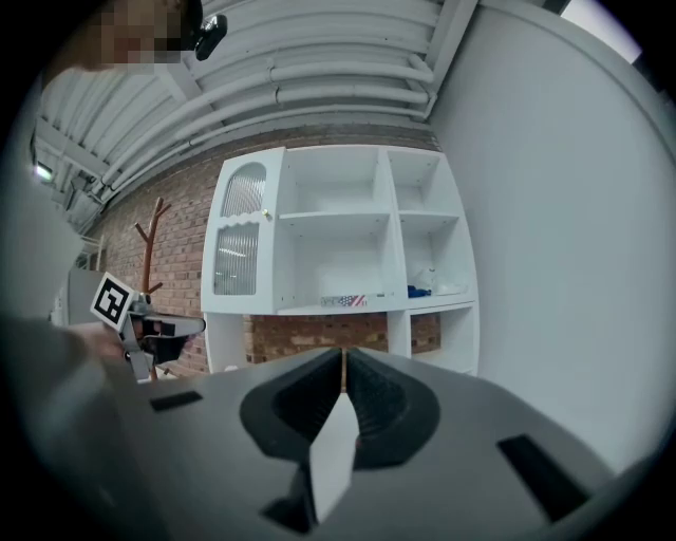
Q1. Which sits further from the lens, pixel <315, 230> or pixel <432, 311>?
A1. pixel <315, 230>

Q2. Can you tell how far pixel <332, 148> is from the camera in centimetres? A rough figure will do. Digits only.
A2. 57

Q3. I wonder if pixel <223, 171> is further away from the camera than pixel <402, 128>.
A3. No

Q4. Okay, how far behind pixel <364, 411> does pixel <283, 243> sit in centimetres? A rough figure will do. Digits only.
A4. 48

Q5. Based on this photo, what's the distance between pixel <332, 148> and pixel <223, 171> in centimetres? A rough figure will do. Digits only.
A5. 49

